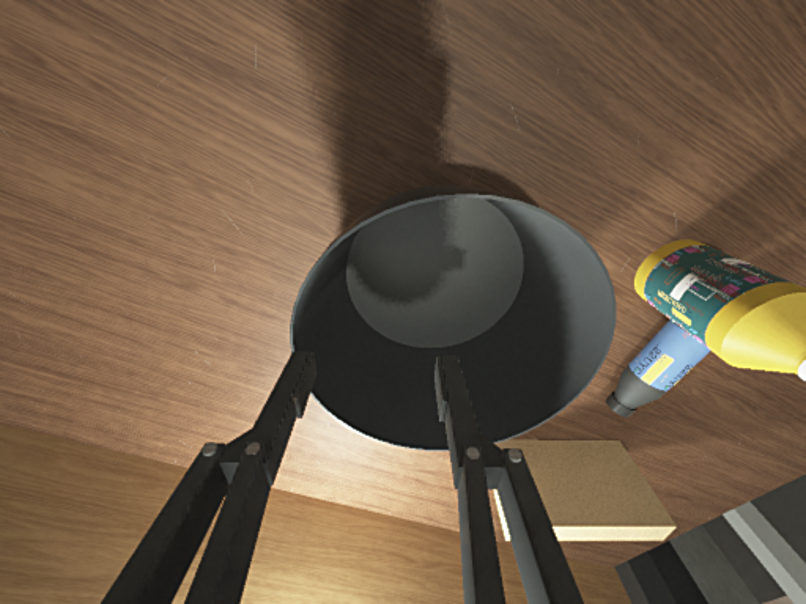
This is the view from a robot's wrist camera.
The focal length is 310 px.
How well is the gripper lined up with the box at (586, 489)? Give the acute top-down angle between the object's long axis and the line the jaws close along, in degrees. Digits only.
1

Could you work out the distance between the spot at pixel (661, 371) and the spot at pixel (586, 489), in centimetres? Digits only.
18.4

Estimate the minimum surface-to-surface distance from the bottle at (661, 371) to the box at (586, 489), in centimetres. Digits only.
9.4

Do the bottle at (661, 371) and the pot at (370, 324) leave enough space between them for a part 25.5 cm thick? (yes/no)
No.

